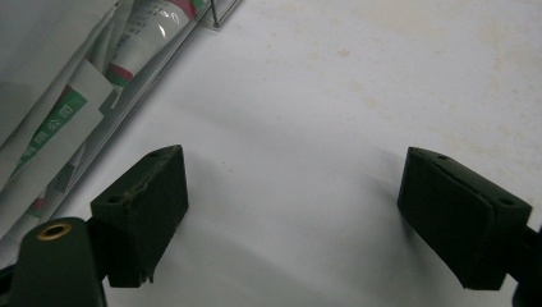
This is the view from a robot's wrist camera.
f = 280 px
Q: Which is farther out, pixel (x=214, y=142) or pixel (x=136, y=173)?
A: pixel (x=214, y=142)
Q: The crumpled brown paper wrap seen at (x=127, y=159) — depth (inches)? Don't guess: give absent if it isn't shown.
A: absent
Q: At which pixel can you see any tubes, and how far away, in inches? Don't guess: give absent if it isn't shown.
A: (x=146, y=31), 5 inches
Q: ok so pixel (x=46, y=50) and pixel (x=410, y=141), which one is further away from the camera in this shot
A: pixel (x=410, y=141)
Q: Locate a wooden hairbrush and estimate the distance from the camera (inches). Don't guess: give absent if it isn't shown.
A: absent
